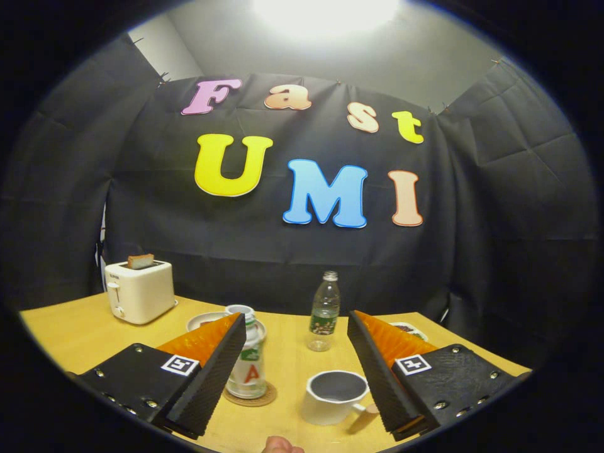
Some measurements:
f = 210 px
[request] Find the depth of the small patterned disc near 413,328. [centimeters]
[reply] 49.9 cm
[request] depth check: the white plate near 200,319 beyond the white toaster near 139,292? (yes/no)
[reply] yes
[request] Which of point 292,350 and point 276,331 is at the greater distance from the camera?
[reply] point 276,331
[request] Does point 389,285 sit beyond the 200 cm mark from the camera? (yes/no)
[reply] no
[request] For point 329,263 and point 312,321, which is farther from the camera?
[reply] point 329,263
